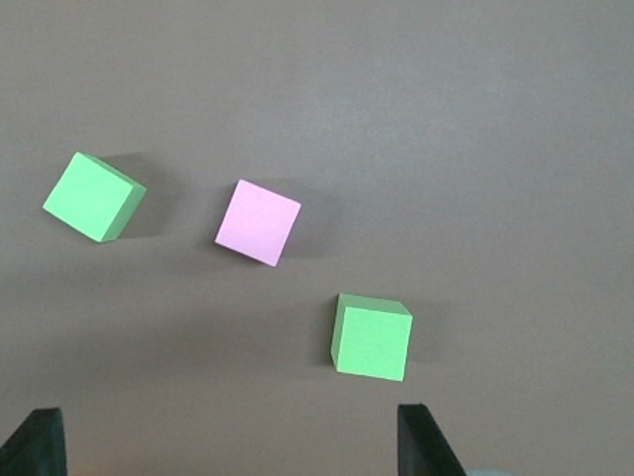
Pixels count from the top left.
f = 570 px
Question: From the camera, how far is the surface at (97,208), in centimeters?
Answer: 48.5 centimeters

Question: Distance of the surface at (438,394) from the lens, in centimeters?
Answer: 58.5 centimeters

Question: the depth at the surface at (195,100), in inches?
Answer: 21.3 inches

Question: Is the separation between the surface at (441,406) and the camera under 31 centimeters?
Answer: No

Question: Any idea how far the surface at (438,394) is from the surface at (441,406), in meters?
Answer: 0.012 meters

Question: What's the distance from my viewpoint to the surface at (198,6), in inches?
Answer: 21.0 inches

